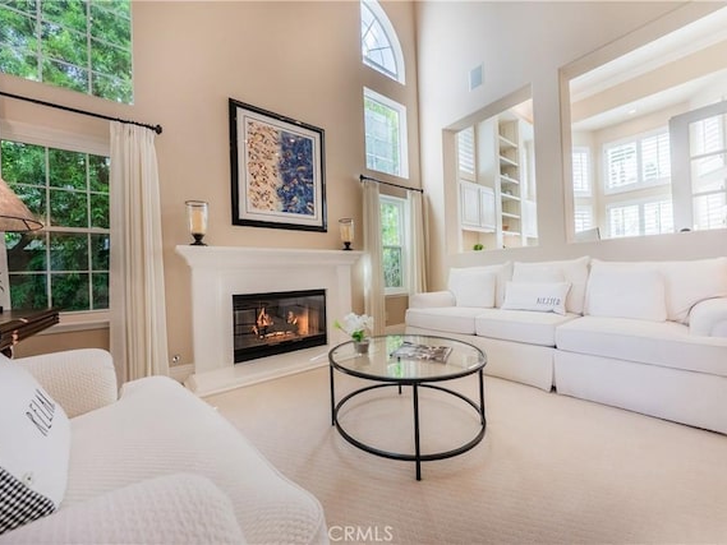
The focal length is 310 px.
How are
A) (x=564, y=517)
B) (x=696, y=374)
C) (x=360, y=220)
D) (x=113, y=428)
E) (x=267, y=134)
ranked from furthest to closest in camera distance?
(x=360, y=220), (x=267, y=134), (x=696, y=374), (x=564, y=517), (x=113, y=428)

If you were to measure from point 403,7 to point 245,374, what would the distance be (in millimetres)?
5338

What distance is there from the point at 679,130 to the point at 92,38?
545 cm

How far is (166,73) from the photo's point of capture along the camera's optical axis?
2622 mm

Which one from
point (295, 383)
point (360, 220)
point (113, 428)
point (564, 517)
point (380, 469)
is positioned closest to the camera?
point (113, 428)

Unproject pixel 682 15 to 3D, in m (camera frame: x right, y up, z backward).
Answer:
(2.51, 2.02, -2.50)

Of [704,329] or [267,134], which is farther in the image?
[267,134]

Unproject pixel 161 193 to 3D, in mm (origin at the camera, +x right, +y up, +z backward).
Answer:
(-1677, 656, -2569)

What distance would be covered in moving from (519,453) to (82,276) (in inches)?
122

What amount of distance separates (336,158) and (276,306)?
188 centimetres

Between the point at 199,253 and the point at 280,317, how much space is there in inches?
41.7

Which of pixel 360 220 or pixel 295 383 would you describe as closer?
pixel 295 383

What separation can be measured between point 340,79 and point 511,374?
371 centimetres

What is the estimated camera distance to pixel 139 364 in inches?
90.5

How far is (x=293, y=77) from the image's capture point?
340 cm

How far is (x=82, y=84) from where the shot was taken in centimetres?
233

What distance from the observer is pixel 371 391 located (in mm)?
2357

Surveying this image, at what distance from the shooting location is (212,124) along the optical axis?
2.84m

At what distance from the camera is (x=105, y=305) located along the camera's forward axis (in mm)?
2399

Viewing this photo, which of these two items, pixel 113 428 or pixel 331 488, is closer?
pixel 113 428

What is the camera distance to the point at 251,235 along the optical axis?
3.06m

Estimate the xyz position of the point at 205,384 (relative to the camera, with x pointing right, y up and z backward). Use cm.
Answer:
(-125, -88, -244)

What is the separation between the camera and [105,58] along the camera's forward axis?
243 centimetres
